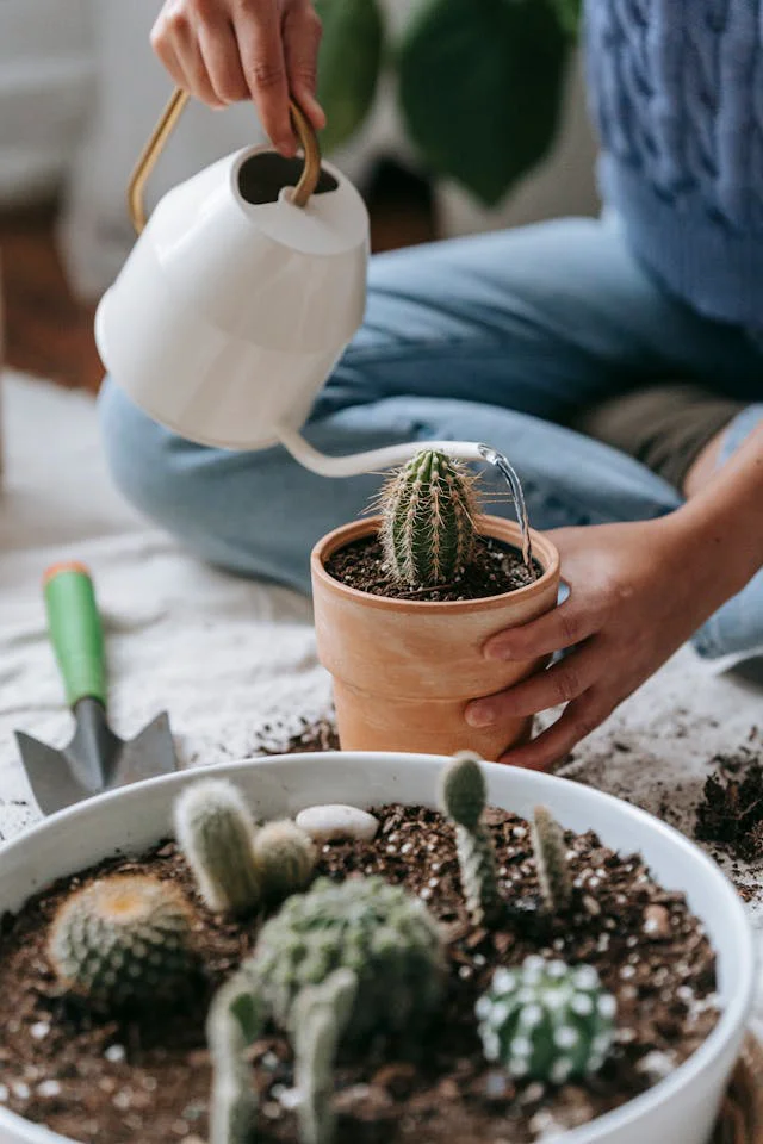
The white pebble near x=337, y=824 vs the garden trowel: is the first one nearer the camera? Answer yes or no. Yes.
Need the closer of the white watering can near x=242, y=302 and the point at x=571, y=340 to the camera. The white watering can near x=242, y=302.
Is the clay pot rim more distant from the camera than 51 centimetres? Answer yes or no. Yes.
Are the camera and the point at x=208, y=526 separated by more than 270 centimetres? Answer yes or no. No.
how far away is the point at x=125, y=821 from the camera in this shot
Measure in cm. 84.4 centimetres.
